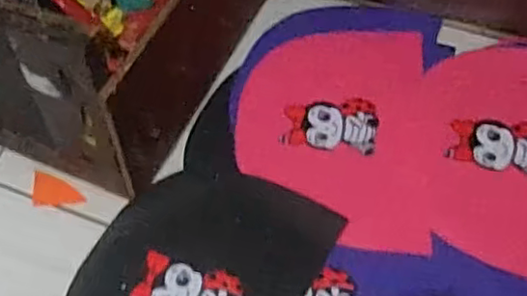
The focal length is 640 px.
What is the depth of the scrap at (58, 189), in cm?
69.0
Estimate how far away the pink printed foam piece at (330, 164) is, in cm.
70.8
